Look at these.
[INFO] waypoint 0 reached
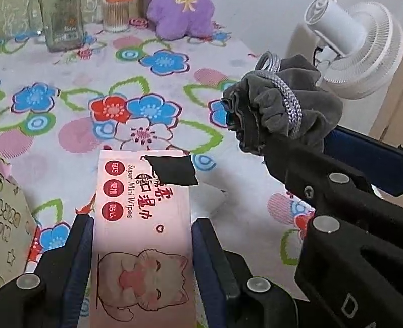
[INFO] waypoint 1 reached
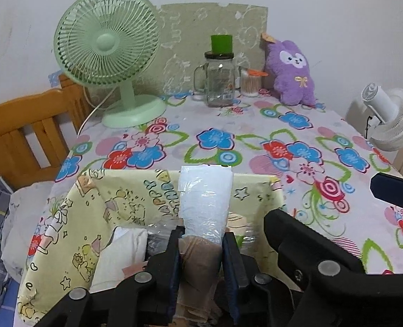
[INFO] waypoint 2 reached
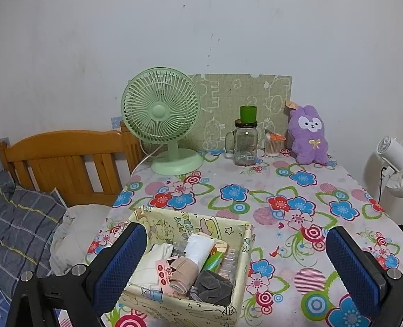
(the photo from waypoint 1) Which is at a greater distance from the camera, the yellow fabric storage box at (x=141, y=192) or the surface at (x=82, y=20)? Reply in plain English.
Ranking the yellow fabric storage box at (x=141, y=192) and the surface at (x=82, y=20) by depth, the farther comes out as the surface at (x=82, y=20).
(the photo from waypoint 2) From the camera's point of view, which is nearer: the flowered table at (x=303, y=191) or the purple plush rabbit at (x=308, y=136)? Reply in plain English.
In the comparison between the flowered table at (x=303, y=191) and the purple plush rabbit at (x=308, y=136), the closer to the camera is the flowered table.
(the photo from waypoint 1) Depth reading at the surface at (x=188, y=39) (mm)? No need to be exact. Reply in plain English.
From where the picture was taken, the surface at (x=188, y=39) is about 560 mm away.
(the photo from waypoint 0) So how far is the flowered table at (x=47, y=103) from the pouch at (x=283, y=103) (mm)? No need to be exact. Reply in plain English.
The segment joining the flowered table at (x=47, y=103) and the pouch at (x=283, y=103) has a length of 365 mm.
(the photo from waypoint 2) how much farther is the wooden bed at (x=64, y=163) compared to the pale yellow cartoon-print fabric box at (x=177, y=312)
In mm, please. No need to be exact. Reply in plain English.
Compared with the pale yellow cartoon-print fabric box at (x=177, y=312), the wooden bed at (x=64, y=163) is farther from the lens by 637 mm.
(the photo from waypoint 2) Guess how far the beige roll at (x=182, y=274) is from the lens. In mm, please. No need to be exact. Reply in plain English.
The camera is separated from the beige roll at (x=182, y=274) by 236 mm.
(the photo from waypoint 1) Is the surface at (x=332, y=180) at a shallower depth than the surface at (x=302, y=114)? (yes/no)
Yes
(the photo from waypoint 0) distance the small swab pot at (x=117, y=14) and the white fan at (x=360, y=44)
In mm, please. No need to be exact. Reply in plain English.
Taking depth into account, the small swab pot at (x=117, y=14) and the white fan at (x=360, y=44) are 606 mm apart.
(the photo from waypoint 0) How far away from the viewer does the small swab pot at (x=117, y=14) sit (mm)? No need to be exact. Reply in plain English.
The z-distance from the camera to the small swab pot at (x=117, y=14) is 562 mm.
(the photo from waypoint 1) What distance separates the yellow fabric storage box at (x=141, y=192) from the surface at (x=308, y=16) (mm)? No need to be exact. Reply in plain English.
A straight line from the yellow fabric storage box at (x=141, y=192) to the surface at (x=308, y=16) would be 754 mm long.
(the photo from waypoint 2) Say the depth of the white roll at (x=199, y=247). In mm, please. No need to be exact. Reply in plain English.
The white roll at (x=199, y=247) sits 278 mm from the camera.
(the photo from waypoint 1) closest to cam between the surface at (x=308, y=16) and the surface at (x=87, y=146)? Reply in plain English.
Between the surface at (x=308, y=16) and the surface at (x=87, y=146), the lens is nearest to the surface at (x=87, y=146).
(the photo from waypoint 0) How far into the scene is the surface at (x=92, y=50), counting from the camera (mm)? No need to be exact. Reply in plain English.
The range from the camera to the surface at (x=92, y=50) is 519 mm.
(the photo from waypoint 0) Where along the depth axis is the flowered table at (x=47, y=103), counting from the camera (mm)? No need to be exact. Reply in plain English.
The z-distance from the camera to the flowered table at (x=47, y=103) is 393 mm.
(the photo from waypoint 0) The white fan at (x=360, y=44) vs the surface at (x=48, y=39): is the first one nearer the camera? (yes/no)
No
